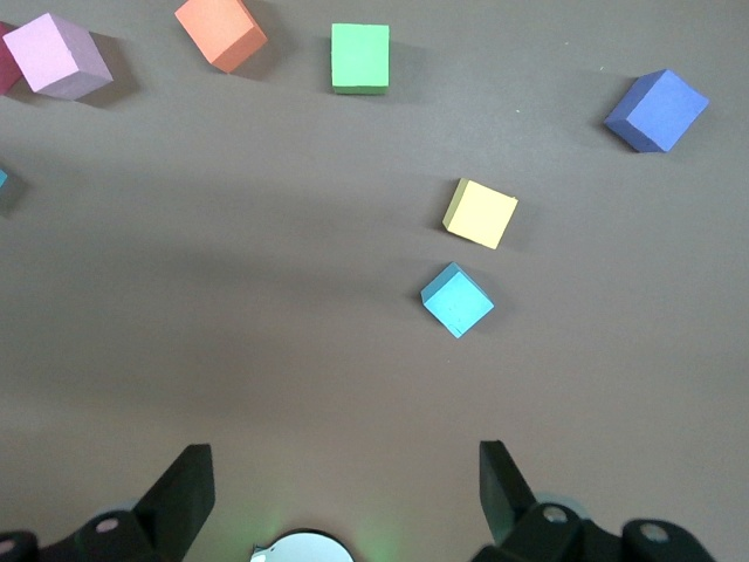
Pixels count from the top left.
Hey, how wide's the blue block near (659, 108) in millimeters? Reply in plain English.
A gripper closing on the blue block near (659, 108) needs an opening of about 74 mm.
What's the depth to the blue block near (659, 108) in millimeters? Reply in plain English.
The range from the camera to the blue block near (659, 108) is 468 mm.
